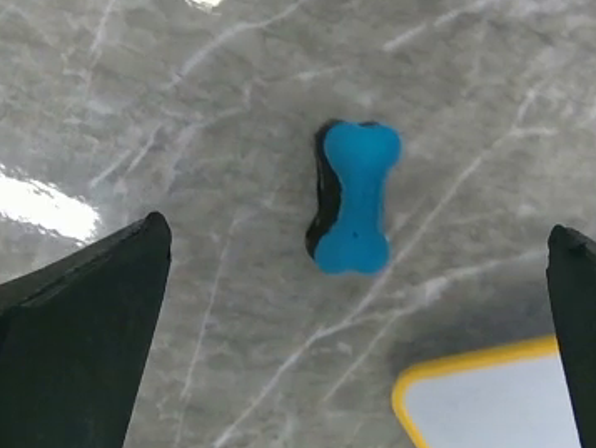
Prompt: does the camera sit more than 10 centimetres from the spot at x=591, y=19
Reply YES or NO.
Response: YES

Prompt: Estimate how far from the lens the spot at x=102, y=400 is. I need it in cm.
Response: 12.6 centimetres

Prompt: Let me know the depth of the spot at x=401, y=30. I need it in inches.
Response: 12.2 inches

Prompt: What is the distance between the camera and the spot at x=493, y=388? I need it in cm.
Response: 30.5 centimetres

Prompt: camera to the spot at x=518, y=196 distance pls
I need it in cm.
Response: 34.6 centimetres

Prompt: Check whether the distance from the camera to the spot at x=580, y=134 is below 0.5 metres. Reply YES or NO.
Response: YES

